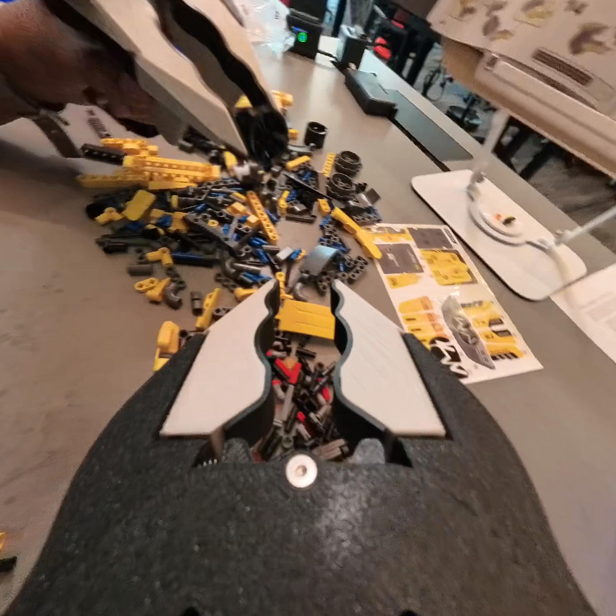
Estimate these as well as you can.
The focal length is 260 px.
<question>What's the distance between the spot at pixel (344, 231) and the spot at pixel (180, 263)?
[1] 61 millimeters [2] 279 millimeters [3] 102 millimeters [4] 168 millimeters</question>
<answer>[4] 168 millimeters</answer>
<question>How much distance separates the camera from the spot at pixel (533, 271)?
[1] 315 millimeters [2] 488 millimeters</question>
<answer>[1] 315 millimeters</answer>
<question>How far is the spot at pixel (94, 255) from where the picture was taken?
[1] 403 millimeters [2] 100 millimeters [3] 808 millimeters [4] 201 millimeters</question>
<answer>[4] 201 millimeters</answer>
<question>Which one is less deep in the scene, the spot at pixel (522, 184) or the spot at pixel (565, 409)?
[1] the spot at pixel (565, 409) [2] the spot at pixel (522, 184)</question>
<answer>[1] the spot at pixel (565, 409)</answer>
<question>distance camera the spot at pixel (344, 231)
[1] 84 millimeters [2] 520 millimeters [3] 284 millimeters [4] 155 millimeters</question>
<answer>[3] 284 millimeters</answer>
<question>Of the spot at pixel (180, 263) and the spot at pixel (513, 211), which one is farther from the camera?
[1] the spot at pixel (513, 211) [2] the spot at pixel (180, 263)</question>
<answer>[1] the spot at pixel (513, 211)</answer>
